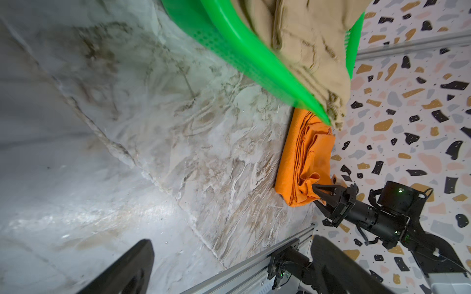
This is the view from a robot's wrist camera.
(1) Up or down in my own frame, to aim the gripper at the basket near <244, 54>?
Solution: up
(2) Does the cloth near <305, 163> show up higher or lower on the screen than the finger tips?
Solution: higher
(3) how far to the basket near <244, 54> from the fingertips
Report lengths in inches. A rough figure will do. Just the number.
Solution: 4
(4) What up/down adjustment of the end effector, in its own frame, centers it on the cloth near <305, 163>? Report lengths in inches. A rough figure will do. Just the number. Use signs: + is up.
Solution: -5
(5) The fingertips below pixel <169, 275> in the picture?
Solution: no
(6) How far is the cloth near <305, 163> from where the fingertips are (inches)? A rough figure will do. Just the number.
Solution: 14
